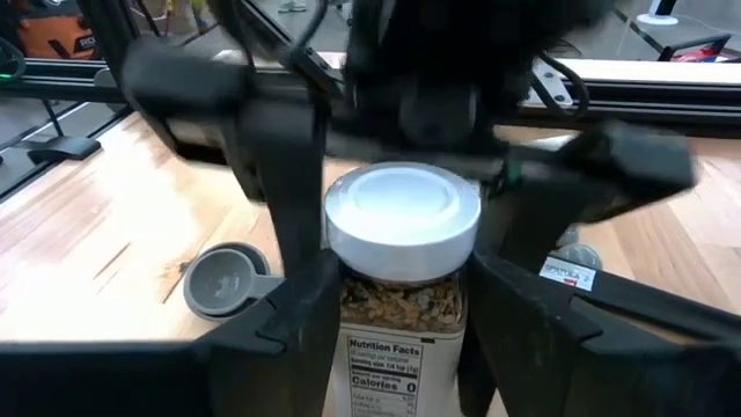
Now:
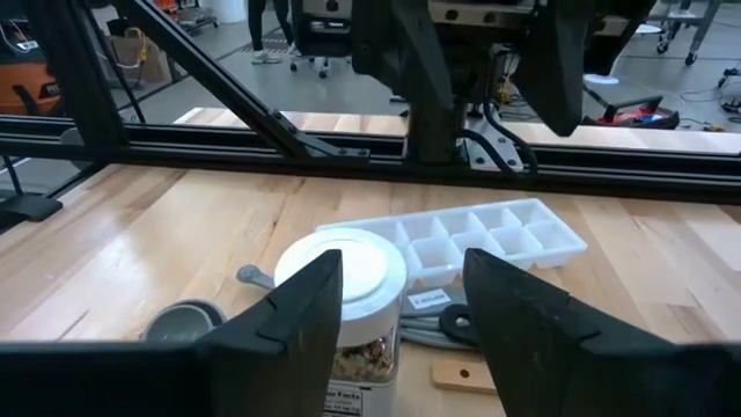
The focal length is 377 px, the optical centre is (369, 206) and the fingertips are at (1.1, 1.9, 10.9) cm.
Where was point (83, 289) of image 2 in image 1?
[125, 222]
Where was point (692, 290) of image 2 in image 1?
out of view
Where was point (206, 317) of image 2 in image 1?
[248, 262]
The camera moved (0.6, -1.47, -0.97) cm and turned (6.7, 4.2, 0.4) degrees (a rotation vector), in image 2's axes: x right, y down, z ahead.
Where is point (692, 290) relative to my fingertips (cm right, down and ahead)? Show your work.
In image 1: out of view, so can't triangulate
Estimated depth ≈ 25.7 cm
Right of the camera ≈ 22.4 cm
Down from the camera ≈ 5.8 cm
From the fingertips = (right, down, depth) - fingertips = (22.4, 5.8, 25.7) - (1.1, 1.9, 10.9) = (21.3, 3.9, 14.8) cm
If I closed now, would that point be between the fingertips? no
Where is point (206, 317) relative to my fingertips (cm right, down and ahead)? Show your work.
In image 1: (248, 262)
Lens distortion: small
Corrected for the turn = (248, 262) rotated by (-6.7, -4.2, -0.4) degrees = (214, 311)
Shift in x = 214 - 206 = 8 px, too small to triangulate
Estimated depth ≈ 20.8 cm
Right of the camera = (x - centre x) * depth / focal length = (206 - 369) * 20.8 / 377 = -9.0 cm
Down from the camera = (y - centre y) * depth / focal length = (317 - 206) * 20.8 / 377 = 6.1 cm
From the fingertips = (right, down, depth) - fingertips = (-9.0, 6.1, 20.8) - (1.1, 1.9, 10.9) = (-10.1, 4.2, 9.9) cm
If I closed now, would that point be between the fingertips? no
